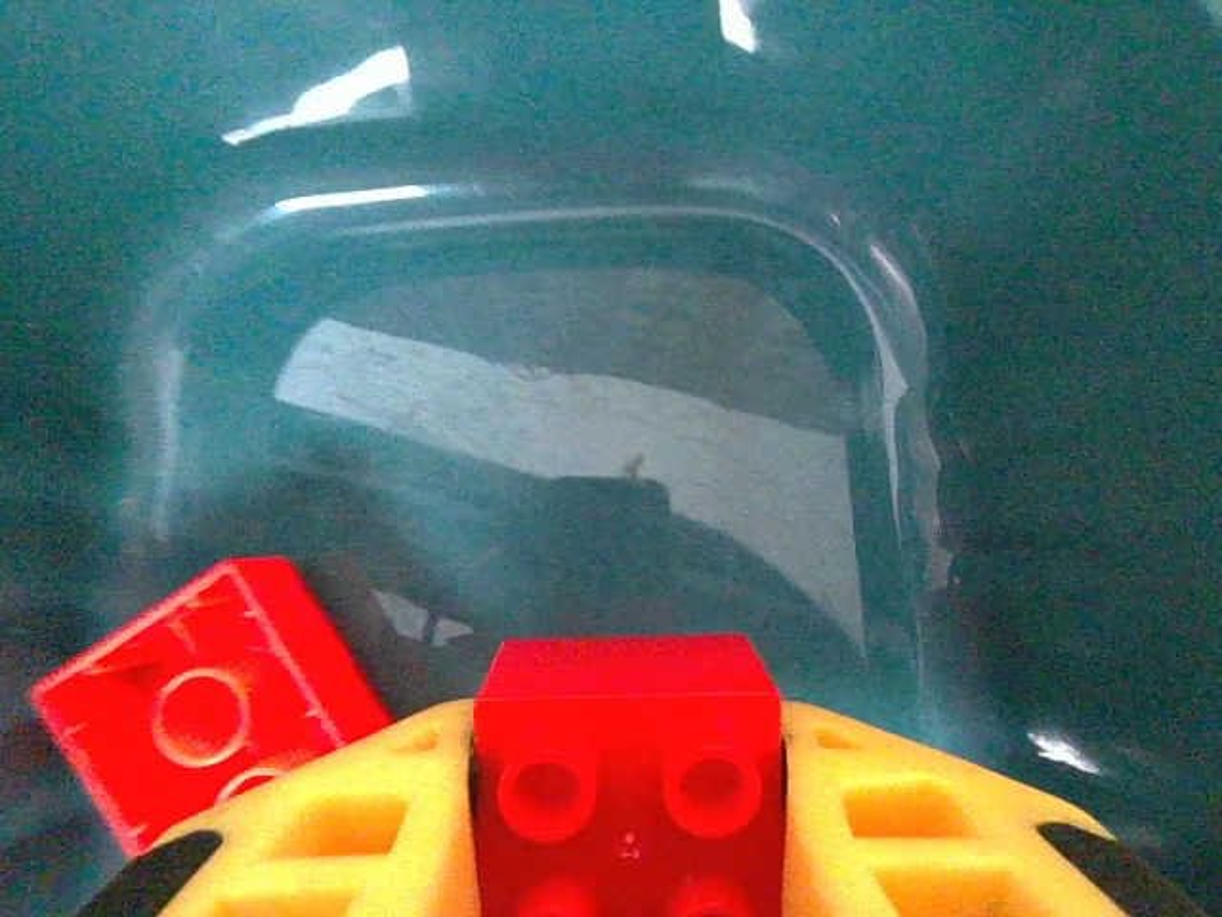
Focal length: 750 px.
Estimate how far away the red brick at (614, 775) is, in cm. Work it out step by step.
Real span ≈ 3.0 cm
Edges: (476, 775), (781, 775)
Span in the image = 781 - 476 = 305 px
Depth = focal length · real span / span in the image = 750 · 3.0 / 305 = 7.4 cm
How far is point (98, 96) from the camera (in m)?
0.094
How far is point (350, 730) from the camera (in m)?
0.104
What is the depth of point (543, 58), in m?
0.105
